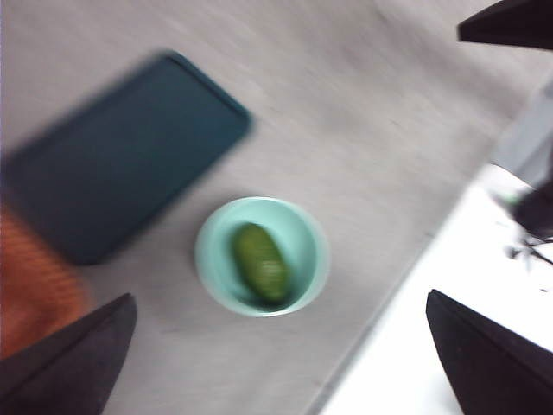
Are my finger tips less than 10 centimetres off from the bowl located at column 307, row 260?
no
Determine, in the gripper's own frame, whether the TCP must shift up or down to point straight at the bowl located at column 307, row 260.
down
